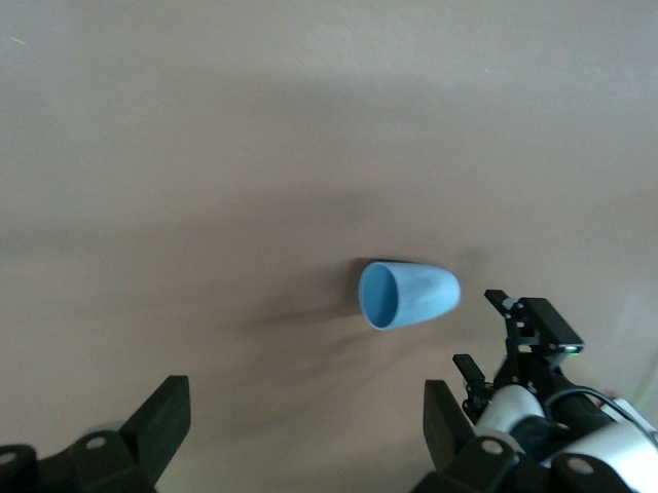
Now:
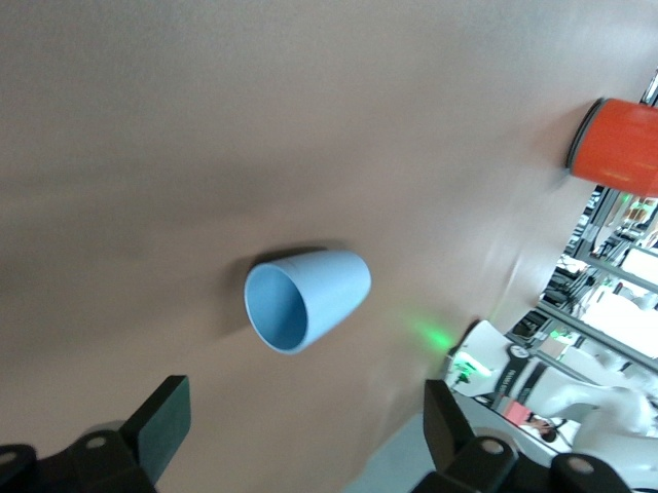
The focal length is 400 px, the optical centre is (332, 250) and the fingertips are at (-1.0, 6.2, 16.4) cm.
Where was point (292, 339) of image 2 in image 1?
[385, 320]
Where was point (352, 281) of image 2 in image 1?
[442, 290]
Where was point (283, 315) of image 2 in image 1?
[384, 302]
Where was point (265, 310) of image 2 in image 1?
[373, 295]
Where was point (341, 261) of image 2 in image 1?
[436, 273]
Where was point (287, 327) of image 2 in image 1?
[384, 311]
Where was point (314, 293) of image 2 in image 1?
[407, 288]
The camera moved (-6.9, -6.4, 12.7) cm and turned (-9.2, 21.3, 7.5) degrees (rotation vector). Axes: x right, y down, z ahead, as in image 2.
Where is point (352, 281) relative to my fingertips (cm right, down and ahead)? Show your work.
Match in image 1: (442, 290)
Lens distortion: small
Corrected for the turn = (442, 290) rotated by (9.2, -21.3, -7.5) degrees = (290, 220)
Shift in x = 290 − 352 = -62 px
Pixels from centre = 290 − 332 = -42 px
Depth = (focal length × move right − pixels from centre × move ahead) ÷ shift = (400 × (-6.9) − (-42) × 12.7) ÷ (-62) = (-2760 − (-533.4)) ÷ (-62) = -2226.6 ÷ (-62) = 35.9 cm
Right of the camera = (x − centre x) × depth ÷ focal length = (352 − 332) × 35.9 ÷ 400 = 1.8 cm
Down from the camera = (y − centre y) × depth ÷ focal length = (281 − 250) × 35.9 ÷ 400 = 2.8 cm
Offset = (right, down, depth) − fingertips = (1.8, 2.8, 35.9) − (-1.0, 6.2, 16.4) = (2.8, -3.4, 19.5) cm
If I closed now, would that point be between the fingertips? no
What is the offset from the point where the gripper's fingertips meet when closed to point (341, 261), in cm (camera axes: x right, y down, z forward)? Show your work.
Match in image 1: (436, 273)
Lens distortion: small
Corrected for the turn = (436, 273) rotated by (9.2, -21.3, -7.5) degrees = (283, 204)
Shift in x = 283 − 341 = -58 px
Pixels from centre = 283 − 332 = -49 px
Depth = (focal length × move right − pixels from centre × move ahead) ÷ shift = (400 × (-6.9) − (-49) × 12.7) ÷ (-58) = (-2760 − (-622.3)) ÷ (-58) = -2137.7 ÷ (-58) = 36.9 cm
Right of the camera = (x − centre x) × depth ÷ focal length = (341 − 332) × 36.9 ÷ 400 = 0.8 cm
Down from the camera = (y − centre y) × depth ÷ focal length = (261 − 250) × 36.9 ÷ 400 = 1.0 cm
Offset = (right, down, depth) − fingertips = (0.8, 1.0, 36.9) − (-1.0, 6.2, 16.4) = (1.8, -5.2, 20.5) cm
If I closed now, would that point be between the fingertips? no
